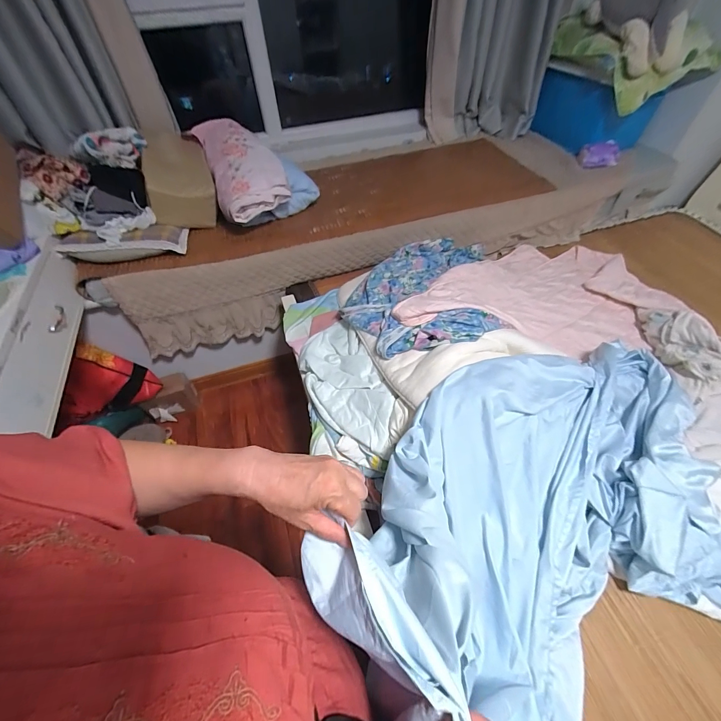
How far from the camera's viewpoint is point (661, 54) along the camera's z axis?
1188 mm

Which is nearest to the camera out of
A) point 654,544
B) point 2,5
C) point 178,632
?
point 178,632

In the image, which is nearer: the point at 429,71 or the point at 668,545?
the point at 668,545

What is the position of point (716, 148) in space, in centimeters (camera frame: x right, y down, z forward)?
(160.0, -95.4, 151.3)

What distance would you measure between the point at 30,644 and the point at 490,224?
1.53 meters

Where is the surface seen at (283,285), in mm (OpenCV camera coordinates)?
(-287, -280, 1263)

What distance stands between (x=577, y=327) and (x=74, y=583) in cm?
139.0

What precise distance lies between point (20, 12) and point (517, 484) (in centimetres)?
192.8

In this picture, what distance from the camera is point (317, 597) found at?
0.34 meters

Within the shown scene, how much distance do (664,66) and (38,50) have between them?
6.996 ft

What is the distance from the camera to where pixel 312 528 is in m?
0.34

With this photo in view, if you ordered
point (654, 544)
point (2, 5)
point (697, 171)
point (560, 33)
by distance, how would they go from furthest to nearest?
1. point (697, 171)
2. point (560, 33)
3. point (2, 5)
4. point (654, 544)

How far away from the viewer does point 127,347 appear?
1.26m

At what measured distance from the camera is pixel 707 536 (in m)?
0.69

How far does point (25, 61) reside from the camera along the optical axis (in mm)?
1064

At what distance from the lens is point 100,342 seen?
122.3 centimetres

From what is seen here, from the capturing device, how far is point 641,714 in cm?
62.0

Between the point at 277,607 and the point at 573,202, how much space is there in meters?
1.72

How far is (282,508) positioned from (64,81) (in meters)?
1.62

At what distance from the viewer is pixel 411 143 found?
163.0 centimetres

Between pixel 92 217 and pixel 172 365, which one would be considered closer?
pixel 92 217

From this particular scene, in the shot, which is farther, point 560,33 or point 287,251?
point 560,33

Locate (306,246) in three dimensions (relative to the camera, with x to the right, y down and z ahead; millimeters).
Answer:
(-189, -403, 1184)
